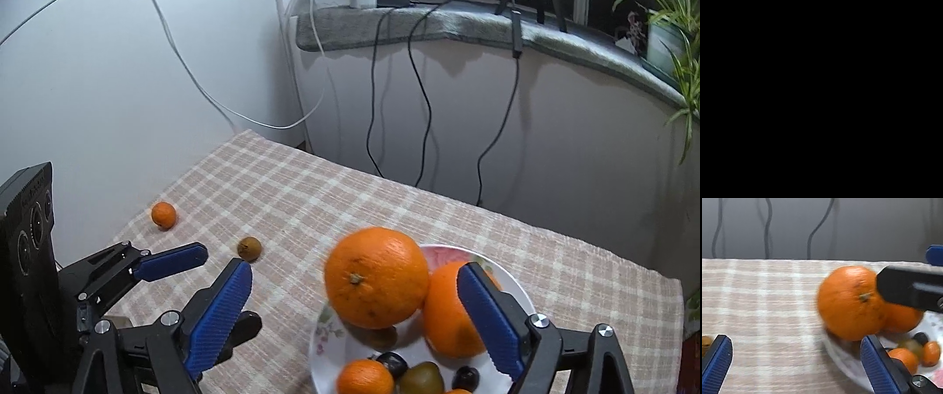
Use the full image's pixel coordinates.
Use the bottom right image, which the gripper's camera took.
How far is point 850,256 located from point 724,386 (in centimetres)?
49.8

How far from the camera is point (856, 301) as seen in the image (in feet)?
0.61

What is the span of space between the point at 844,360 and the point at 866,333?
1.26 inches

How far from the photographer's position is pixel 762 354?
213 mm

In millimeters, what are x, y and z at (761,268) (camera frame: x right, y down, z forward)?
(-92, -41, 316)

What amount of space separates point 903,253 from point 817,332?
0.50 meters

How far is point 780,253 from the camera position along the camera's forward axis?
545mm

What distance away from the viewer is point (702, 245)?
0.47 metres

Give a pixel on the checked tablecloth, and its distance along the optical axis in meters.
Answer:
(702, 293), 0.252 meters

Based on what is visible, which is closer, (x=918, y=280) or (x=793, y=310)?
(x=918, y=280)

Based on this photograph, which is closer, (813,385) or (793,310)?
(813,385)

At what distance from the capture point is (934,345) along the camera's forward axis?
0.22m

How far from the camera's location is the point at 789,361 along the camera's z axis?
0.22m

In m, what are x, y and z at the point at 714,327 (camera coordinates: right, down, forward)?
(-0.120, 0.037, 0.221)

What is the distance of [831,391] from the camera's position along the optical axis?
199mm

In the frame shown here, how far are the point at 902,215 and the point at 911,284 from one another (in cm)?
53.2

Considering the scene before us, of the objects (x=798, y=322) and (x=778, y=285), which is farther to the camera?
(x=778, y=285)

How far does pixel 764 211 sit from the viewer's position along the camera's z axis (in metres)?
0.46
